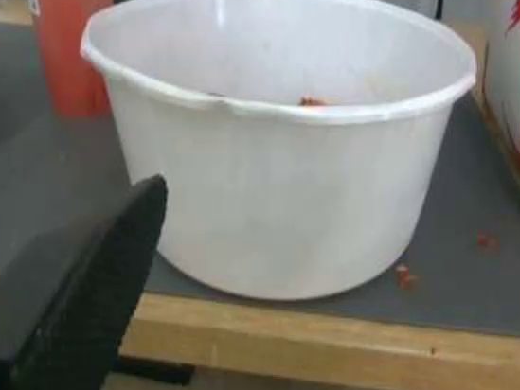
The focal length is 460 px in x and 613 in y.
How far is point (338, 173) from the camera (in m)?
0.207
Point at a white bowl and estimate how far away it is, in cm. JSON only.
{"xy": [295, 203], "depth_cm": 21.2}
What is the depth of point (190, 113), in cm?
19.6
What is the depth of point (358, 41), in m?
0.385
